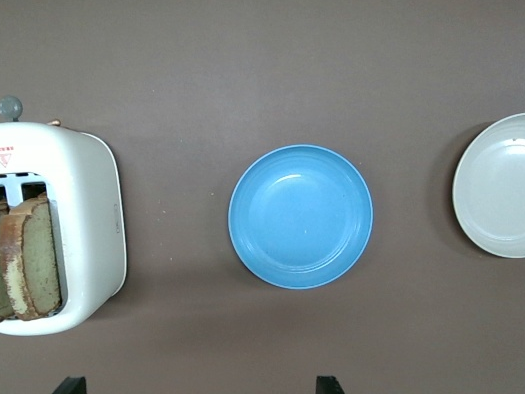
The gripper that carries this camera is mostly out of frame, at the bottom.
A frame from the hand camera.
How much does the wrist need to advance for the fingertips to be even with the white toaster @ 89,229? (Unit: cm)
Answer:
25 centimetres
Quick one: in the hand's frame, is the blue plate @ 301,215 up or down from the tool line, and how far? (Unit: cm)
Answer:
6 centimetres up
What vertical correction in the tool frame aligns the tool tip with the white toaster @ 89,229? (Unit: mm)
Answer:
50 millimetres up
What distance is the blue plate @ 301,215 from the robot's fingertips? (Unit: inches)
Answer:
16 inches
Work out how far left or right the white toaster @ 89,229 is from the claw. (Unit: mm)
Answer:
137 millimetres left
